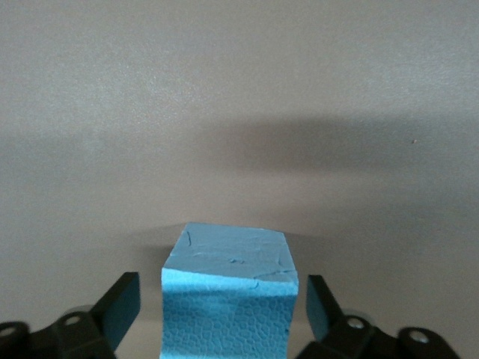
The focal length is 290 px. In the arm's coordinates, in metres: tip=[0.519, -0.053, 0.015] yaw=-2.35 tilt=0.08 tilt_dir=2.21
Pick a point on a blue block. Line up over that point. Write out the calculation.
Blue block: at (225, 298)
Spot straight below the gripper: (223, 292)
Gap right in the picture ≈ 0.005 m
Gap up in the picture ≈ 0.023 m, after correcting for the viewing angle (in raw pixels, the point is below the landing spot)
Picture right, in the arm's axes = (cos(yaw), sin(yaw)) = (cos(-2.35), sin(-2.35)) = (-0.703, -0.711)
Picture up, in the arm's axes = (-sin(yaw), cos(yaw)) = (0.711, -0.703)
Move = gap right * picture right + gap up * picture up = 0.005 * (-0.703, -0.711) + 0.023 * (0.711, -0.703) = (0.013, -0.020) m
New position = tip + move = (0.519, -0.053) + (0.013, -0.020) = (0.532, -0.073) m
Distance to move = sqrt(0.013^2 + (-0.020)^2) = 0.024 m
Lined up before moving (within 0.02 m)? 0.024 >= 0.02, so no
